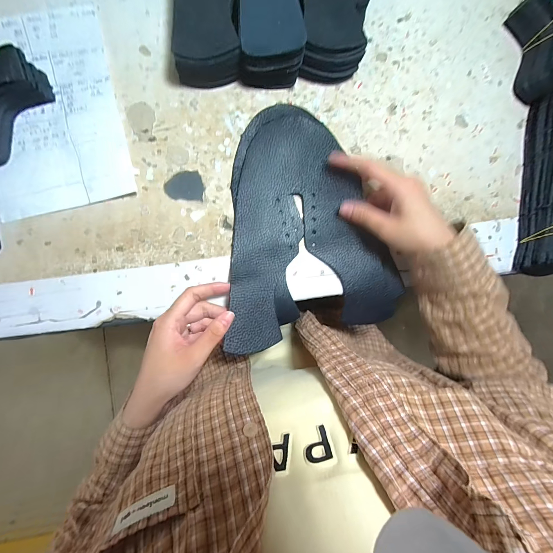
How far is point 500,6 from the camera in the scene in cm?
36.2

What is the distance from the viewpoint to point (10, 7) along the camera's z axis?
30.7 cm

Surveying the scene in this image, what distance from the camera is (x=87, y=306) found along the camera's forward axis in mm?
310

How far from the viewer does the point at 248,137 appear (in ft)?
1.078

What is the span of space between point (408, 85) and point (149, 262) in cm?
37.5

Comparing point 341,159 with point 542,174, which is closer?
point 341,159

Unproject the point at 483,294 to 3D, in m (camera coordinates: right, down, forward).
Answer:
(0.205, 0.018, 0.283)

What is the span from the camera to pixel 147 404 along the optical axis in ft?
0.849

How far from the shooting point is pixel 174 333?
27.3 centimetres

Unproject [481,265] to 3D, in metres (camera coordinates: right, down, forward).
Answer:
(0.200, -0.011, 0.279)

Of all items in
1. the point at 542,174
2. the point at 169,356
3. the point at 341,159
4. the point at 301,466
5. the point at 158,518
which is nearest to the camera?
the point at 158,518

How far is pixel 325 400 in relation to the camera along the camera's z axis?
225 mm

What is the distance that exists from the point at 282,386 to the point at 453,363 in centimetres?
21.5

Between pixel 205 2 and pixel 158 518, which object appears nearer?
pixel 158 518

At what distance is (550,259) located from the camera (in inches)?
12.37

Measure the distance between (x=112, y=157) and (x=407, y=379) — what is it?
1.197ft

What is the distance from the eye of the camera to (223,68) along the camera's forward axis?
30.6cm

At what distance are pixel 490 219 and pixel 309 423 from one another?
336 mm

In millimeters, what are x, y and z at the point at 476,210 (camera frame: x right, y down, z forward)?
(249, -83, 356)

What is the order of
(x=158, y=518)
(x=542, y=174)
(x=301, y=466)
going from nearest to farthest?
(x=158, y=518) < (x=301, y=466) < (x=542, y=174)

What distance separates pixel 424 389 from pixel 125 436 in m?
0.259

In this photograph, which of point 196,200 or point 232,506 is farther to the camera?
point 196,200

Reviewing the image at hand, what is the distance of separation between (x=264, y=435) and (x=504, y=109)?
18.27 inches
